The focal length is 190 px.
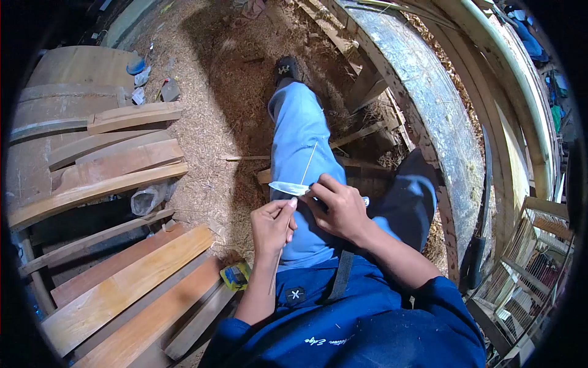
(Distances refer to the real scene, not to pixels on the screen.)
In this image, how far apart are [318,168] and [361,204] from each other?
108 millimetres

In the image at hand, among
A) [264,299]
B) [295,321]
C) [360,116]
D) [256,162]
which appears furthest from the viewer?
[256,162]

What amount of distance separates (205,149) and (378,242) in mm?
856

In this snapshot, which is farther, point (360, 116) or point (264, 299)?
point (360, 116)

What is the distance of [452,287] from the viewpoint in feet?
0.735

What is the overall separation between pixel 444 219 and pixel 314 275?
0.302 metres

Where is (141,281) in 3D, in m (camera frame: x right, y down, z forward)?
(-0.568, 0.350, 0.453)

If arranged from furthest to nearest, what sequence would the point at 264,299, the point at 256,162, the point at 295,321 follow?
the point at 256,162 → the point at 264,299 → the point at 295,321

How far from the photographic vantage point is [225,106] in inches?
33.06

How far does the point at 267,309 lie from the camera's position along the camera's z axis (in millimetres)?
341

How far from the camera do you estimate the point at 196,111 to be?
84.6 cm

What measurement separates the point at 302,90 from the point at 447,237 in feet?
1.513

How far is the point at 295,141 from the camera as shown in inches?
14.52

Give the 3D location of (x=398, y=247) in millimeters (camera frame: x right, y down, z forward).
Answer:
(197, 115, 305)

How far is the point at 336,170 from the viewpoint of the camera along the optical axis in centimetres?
40.0

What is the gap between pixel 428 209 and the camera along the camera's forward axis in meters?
0.420

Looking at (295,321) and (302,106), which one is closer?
(295,321)

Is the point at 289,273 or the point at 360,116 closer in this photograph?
the point at 289,273

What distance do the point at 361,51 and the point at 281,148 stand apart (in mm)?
276

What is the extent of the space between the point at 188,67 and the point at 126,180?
78.1 centimetres

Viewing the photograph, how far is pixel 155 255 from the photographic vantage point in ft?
1.828

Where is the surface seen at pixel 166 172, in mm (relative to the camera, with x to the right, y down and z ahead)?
(-591, -68, 719)

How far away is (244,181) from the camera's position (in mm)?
837
